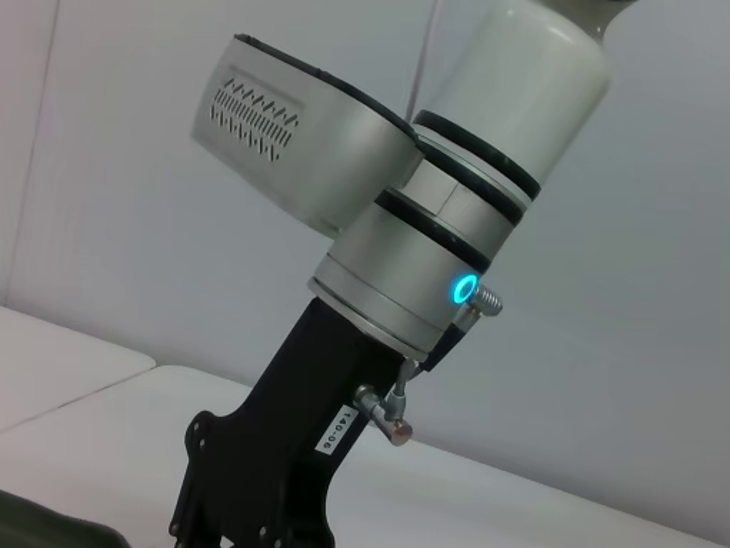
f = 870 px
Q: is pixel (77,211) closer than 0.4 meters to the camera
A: no
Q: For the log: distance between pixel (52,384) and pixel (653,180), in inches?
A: about 21.3 inches
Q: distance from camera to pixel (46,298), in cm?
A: about 90.7 centimeters
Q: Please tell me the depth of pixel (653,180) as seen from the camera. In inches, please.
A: about 29.5 inches
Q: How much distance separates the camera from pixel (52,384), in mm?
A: about 745 millimeters
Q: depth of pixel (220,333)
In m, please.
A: about 0.861 meters
